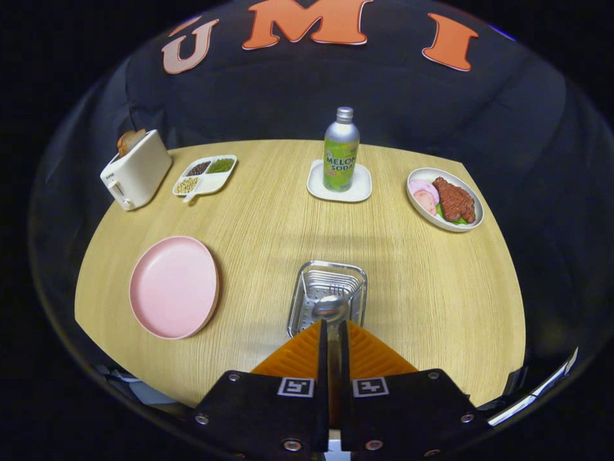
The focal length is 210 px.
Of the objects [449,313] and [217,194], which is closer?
[449,313]

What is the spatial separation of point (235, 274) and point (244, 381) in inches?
11.28

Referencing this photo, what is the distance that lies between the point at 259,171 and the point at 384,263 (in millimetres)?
384

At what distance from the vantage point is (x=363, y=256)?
33.9 centimetres

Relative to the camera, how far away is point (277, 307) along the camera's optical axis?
294 mm

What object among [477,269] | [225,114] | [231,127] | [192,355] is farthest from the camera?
[231,127]

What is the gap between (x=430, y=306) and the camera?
10.66 inches

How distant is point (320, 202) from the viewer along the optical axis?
1.385ft

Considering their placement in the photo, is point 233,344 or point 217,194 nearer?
point 233,344

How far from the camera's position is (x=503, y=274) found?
282 millimetres

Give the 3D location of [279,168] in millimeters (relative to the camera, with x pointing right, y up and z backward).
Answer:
(-73, 179, -505)

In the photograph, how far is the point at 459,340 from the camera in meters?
0.223

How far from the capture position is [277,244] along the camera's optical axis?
36.5 cm

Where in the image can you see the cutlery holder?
(327, 296)

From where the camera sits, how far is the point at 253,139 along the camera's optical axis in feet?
2.253

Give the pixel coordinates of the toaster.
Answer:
[135,169]

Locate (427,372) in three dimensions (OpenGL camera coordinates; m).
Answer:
(0.048, -0.069, -0.056)

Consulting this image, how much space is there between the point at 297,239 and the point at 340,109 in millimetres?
268

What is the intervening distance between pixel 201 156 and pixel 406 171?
24.32 inches
